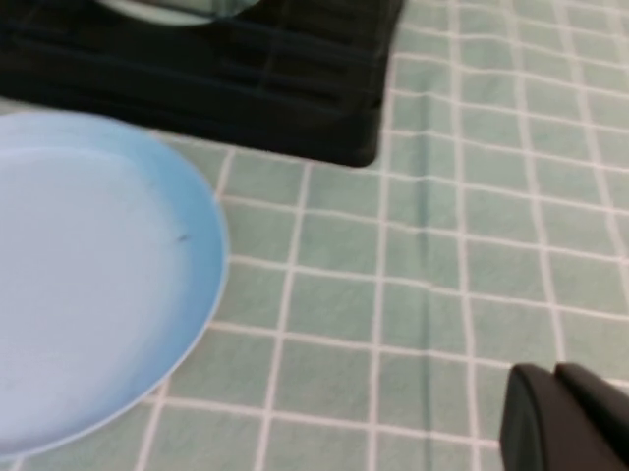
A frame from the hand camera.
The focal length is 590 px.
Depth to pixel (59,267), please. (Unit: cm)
29.9 centimetres
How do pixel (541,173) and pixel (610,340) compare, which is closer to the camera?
Pixel (610,340)
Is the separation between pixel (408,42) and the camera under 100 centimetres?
Yes
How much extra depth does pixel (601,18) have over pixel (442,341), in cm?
18.6 centimetres
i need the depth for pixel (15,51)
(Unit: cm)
35.4 centimetres
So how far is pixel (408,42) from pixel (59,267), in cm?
29.1 centimetres
